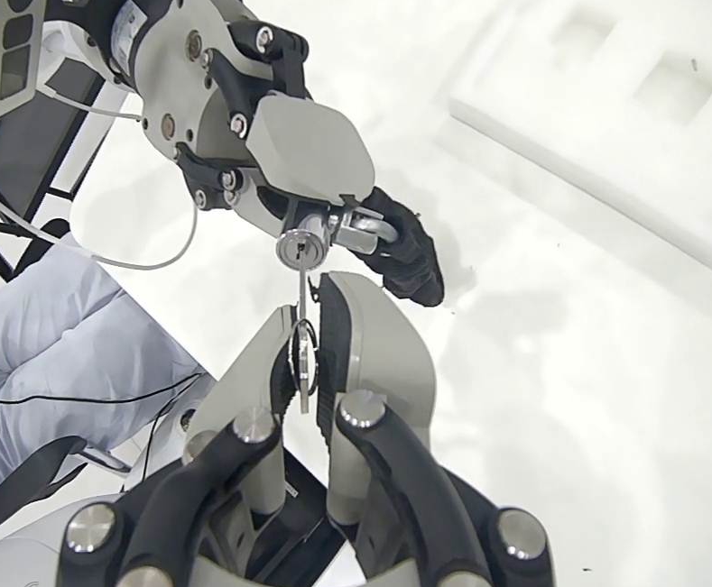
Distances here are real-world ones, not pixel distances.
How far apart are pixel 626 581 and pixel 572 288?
26.4 centimetres

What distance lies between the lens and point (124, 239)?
1.926 feet

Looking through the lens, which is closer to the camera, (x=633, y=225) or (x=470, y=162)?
(x=633, y=225)

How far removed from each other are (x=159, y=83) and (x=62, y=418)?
67.6 cm

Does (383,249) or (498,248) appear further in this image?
(498,248)

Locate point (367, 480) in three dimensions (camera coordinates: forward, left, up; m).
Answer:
(0.084, -0.002, -0.037)

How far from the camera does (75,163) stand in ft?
4.997

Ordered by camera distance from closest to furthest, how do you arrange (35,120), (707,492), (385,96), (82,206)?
1. (707,492)
2. (385,96)
3. (82,206)
4. (35,120)

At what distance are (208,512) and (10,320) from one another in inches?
34.43

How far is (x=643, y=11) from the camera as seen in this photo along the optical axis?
379 mm

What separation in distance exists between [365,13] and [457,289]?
0.336 m

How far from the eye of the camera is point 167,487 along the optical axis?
2.76 inches

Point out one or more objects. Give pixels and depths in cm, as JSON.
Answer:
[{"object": "white foam tray", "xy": [669, 90], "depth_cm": 37.0}, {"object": "key", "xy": [303, 361], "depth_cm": 10.9}, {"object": "keyhole", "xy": [300, 250], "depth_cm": 15.8}]

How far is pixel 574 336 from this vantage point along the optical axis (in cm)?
40.6

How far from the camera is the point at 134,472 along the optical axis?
87.8cm

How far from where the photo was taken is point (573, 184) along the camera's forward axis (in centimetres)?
41.3

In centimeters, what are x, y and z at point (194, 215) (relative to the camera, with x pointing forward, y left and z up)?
(54.9, 21.3, 10.1)

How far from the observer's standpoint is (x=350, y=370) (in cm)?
9.8
